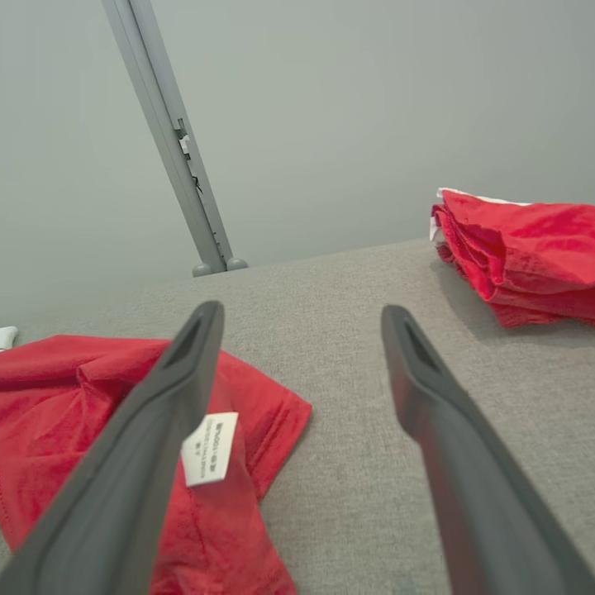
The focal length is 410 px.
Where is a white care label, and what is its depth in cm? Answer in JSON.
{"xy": [208, 443], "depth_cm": 15.2}
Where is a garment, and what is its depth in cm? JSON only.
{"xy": [558, 261], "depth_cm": 23.7}
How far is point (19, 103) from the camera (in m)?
0.649
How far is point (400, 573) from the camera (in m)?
0.167
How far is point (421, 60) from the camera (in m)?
0.596
